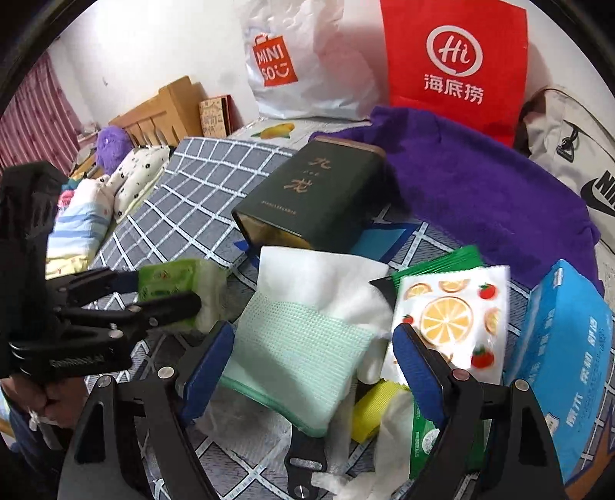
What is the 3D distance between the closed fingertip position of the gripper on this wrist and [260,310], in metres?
0.032

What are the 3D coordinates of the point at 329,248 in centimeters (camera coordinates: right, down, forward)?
(1.2, -0.9, 15.9)

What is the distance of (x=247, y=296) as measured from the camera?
18.9cm

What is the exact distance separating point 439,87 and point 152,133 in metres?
1.302

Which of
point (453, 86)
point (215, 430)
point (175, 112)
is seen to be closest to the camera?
point (215, 430)

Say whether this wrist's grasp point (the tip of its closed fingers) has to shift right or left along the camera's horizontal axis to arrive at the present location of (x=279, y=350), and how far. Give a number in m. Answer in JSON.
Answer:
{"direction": "left", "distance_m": 0.018}

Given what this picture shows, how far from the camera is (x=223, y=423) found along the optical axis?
0.131 m

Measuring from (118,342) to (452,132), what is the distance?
432 millimetres

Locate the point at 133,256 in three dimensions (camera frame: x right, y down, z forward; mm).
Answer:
(-228, -7, 238)

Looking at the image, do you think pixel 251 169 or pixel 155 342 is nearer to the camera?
pixel 155 342

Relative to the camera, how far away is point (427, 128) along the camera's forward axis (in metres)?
0.292

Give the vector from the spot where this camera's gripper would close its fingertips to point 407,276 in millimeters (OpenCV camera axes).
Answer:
(54, -28, 2)

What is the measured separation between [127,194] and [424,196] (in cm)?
117.0

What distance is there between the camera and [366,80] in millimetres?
307

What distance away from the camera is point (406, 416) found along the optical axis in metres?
0.104

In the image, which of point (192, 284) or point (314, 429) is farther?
point (192, 284)

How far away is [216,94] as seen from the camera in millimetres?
627

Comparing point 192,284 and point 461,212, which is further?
point 461,212

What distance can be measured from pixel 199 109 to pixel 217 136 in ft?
0.495

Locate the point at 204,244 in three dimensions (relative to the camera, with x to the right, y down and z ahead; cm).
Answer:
(-11.4, -1.8, 23.1)

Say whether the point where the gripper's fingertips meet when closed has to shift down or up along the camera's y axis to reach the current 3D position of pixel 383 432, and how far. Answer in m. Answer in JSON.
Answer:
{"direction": "down", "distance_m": 0.063}

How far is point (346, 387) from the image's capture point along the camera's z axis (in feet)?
0.328

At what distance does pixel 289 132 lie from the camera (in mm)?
361

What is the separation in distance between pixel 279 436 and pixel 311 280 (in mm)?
106

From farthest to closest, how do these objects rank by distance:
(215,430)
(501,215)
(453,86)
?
(453,86) > (501,215) > (215,430)

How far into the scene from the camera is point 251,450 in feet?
0.387

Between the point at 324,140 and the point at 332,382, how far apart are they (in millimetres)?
202
